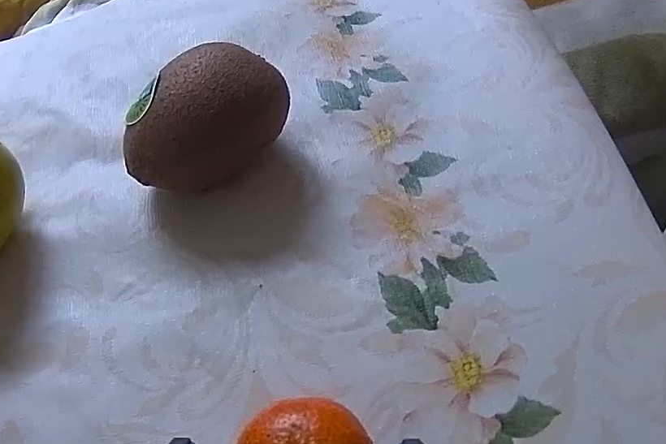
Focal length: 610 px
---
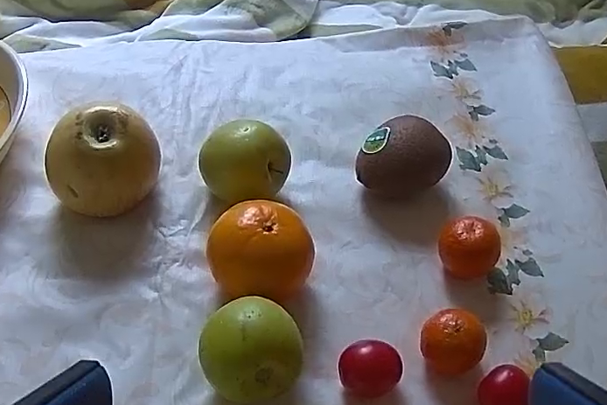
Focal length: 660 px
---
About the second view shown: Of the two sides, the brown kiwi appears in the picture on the right.
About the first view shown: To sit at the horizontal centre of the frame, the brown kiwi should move right.
